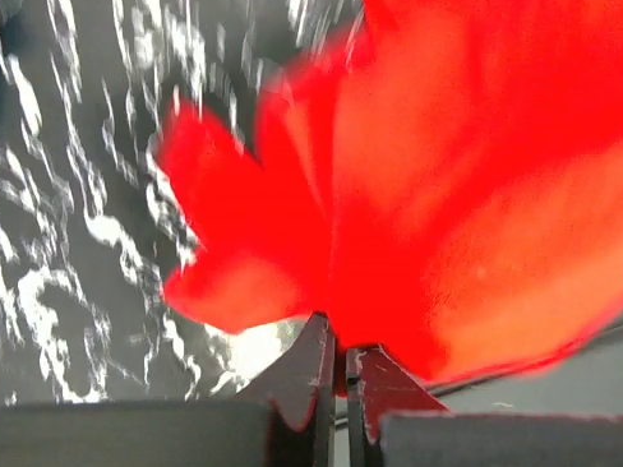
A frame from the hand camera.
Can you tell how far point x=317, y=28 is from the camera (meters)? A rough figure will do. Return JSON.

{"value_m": 0.41}

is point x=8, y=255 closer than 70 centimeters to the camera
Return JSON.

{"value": true}

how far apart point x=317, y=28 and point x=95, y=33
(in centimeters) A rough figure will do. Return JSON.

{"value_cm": 18}

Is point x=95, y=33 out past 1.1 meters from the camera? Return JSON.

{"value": false}

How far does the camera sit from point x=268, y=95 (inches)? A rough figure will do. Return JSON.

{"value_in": 16}

